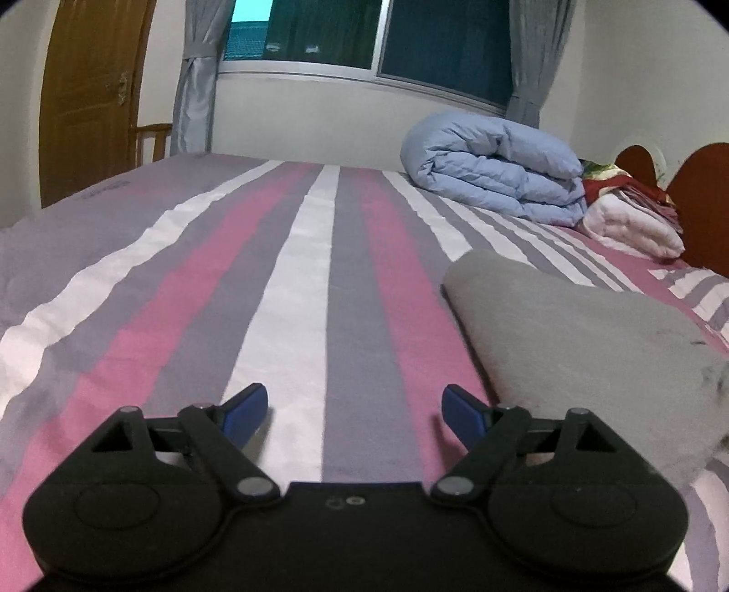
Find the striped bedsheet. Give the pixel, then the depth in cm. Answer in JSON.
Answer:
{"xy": [291, 283], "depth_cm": 30.0}

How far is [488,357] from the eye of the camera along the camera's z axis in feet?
0.679

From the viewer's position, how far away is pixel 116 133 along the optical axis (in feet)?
4.123

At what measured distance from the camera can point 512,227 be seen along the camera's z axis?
0.656 meters

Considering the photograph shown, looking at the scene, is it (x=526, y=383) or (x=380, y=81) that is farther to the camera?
(x=380, y=81)

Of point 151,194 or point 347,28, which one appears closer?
point 151,194

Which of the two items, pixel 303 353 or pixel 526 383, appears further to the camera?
pixel 303 353

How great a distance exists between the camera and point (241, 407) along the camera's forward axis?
0.393 ft

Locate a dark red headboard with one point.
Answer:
(702, 195)

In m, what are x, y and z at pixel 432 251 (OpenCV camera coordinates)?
(0.098, -0.076, 0.424)

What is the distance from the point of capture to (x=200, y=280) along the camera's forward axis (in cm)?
28.3

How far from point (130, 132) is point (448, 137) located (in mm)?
1551

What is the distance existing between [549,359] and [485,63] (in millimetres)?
1923

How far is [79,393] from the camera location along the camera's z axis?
0.148 meters

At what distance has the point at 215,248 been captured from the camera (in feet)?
1.151

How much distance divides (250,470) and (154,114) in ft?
6.071

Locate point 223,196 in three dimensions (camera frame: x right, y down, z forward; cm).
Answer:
(-23.4, -20.3, 55.1)

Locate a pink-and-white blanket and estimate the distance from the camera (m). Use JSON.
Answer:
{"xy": [633, 223], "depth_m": 0.772}

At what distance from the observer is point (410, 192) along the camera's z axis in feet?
2.529

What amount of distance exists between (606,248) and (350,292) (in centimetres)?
84.8
